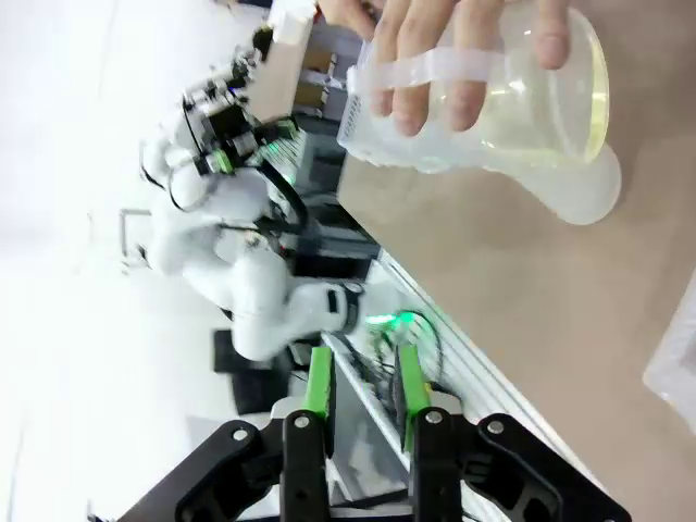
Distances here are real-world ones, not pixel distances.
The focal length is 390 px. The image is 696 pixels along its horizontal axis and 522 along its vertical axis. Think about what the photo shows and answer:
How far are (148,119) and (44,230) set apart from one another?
1881mm

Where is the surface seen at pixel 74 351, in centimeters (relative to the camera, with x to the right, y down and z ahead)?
(-236.4, 73.0, 278.9)

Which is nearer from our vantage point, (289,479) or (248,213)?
(289,479)

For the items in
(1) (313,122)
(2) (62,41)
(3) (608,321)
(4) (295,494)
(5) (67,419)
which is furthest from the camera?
(2) (62,41)

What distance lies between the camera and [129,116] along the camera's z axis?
375.8cm

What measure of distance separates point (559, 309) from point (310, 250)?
1721 millimetres

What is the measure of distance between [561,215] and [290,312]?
66.1 cm

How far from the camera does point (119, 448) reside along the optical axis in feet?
7.585

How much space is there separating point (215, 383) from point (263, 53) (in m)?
2.510

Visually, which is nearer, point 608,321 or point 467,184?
point 608,321

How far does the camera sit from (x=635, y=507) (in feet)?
0.911

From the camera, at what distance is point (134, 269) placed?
3892 mm

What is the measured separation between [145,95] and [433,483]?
4.736 m

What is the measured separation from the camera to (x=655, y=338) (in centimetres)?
30.4

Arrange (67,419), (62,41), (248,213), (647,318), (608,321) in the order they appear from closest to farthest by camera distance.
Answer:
(647,318)
(608,321)
(248,213)
(67,419)
(62,41)

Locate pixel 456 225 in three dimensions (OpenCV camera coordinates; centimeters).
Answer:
(16.6, -6.4, 59.9)

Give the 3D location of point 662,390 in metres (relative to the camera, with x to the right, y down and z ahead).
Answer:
(0.249, 0.098, 0.233)

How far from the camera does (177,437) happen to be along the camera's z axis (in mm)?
2570

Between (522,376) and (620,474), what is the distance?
18.5 centimetres

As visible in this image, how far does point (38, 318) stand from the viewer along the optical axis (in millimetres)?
2901

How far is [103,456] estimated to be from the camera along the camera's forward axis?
7.253 feet

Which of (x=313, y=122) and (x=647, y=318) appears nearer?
(x=647, y=318)

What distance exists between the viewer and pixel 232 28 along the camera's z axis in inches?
150.76
